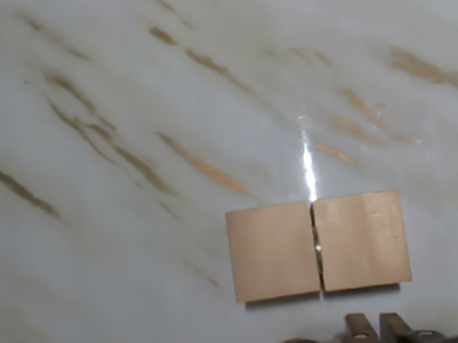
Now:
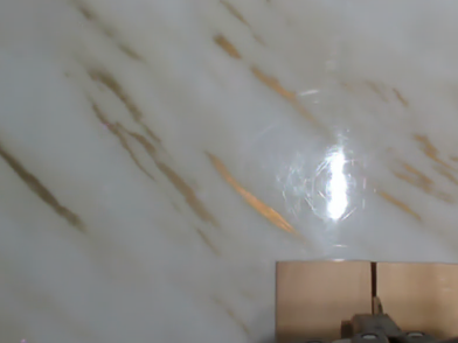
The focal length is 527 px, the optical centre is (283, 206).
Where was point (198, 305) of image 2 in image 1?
[168, 268]
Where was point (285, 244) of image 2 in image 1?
[239, 203]
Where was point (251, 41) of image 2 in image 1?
[184, 28]
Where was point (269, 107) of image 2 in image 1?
[208, 84]
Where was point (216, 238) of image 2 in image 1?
[177, 207]
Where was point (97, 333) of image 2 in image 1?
[83, 305]
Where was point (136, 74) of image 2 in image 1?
[85, 72]
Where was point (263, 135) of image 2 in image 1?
[206, 110]
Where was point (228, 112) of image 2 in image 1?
[172, 94]
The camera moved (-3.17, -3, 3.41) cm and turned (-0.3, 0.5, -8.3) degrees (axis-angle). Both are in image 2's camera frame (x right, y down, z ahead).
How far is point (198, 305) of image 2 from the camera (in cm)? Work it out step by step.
In image 1: (168, 268)
Lens distortion: small
Corrected for the turn = (168, 268) rotated by (0.3, -0.5, 8.3) degrees = (156, 248)
Shift in y = 248 - 305 = -57 px
Pixels from centre = 248 - 206 = 42 px
Depth = (focal length × move down - pixels from centre × move ahead) / shift = (527 × (-3) - 42 × 3.41) / (-57) = (-1581 - 143.22) / (-57) = -1724.22 / (-57) = 30.2 cm
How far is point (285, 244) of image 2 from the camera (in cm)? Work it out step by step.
In image 1: (239, 203)
Lens distortion: small
Corrected for the turn = (239, 203) rotated by (0.3, -0.5, 8.3) degrees = (235, 194)
Shift in x = 235 - 285 = -50 px
Pixels from centre = 235 - 283 = -48 px
Depth = (focal length × move right - pixels from centre × move ahead) / shift = (527 × (-3.17) - (-48) × 3.41) / (-50) = (-1670.59 - (-163.68)) / (-50) = -1506.91 / (-50) = 30.1 cm
